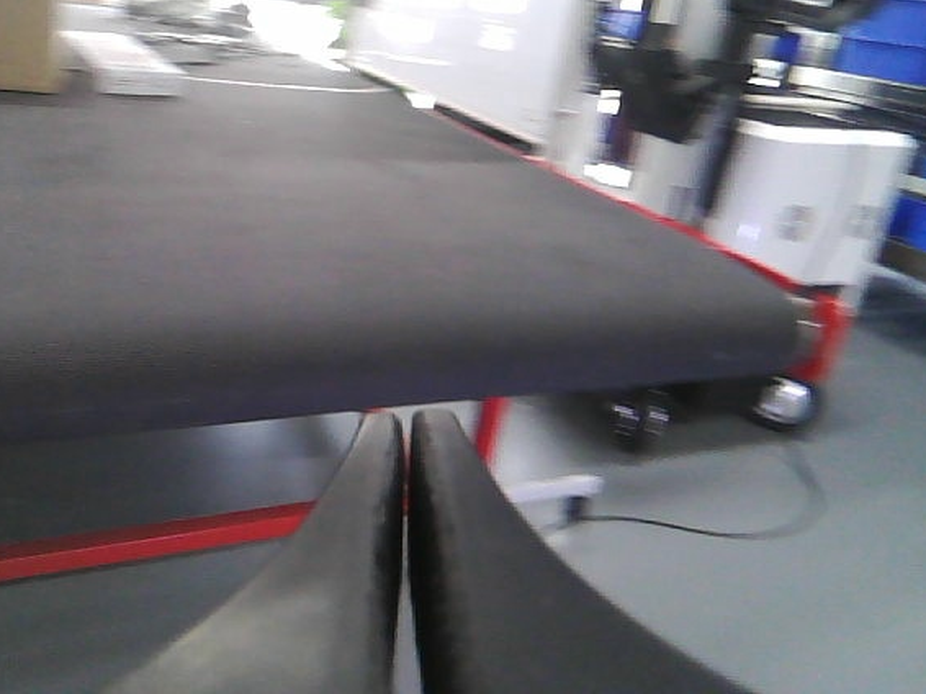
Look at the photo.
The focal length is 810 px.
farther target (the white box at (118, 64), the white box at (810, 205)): The white box at (810, 205)
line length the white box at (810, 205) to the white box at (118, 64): 158.4 centimetres
